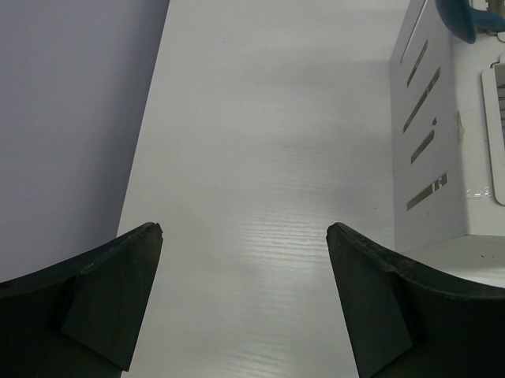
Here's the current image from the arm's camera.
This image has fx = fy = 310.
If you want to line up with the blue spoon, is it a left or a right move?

right

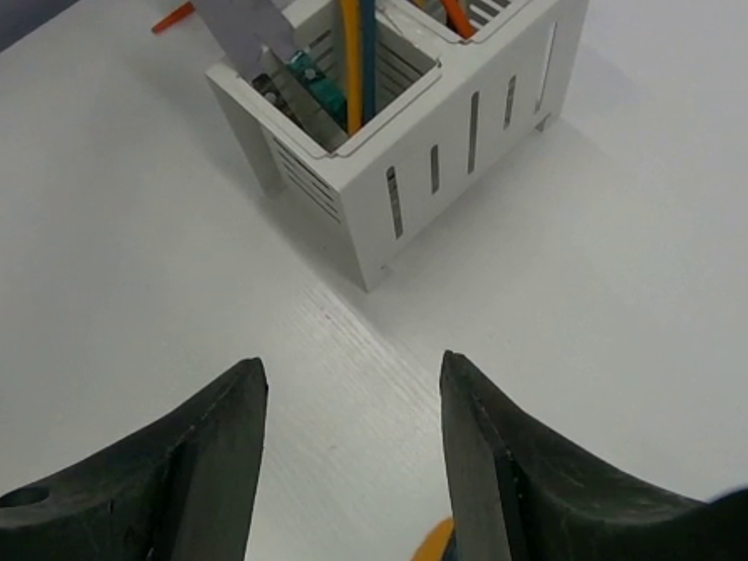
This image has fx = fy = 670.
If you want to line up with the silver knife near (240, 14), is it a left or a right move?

left

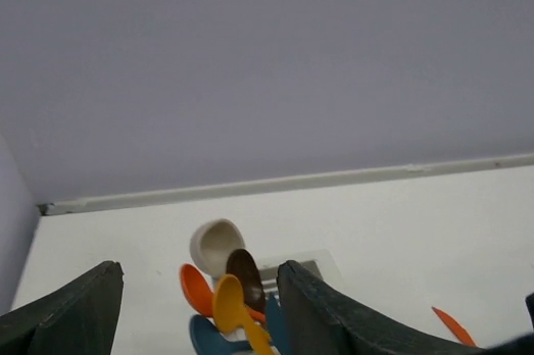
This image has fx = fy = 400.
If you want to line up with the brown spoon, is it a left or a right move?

right

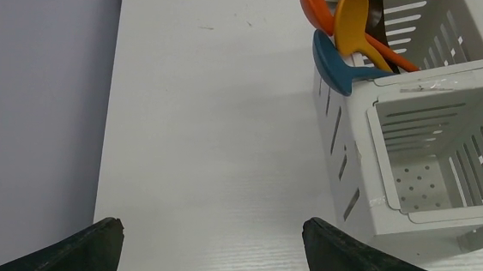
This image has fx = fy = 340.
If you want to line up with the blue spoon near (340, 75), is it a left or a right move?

right

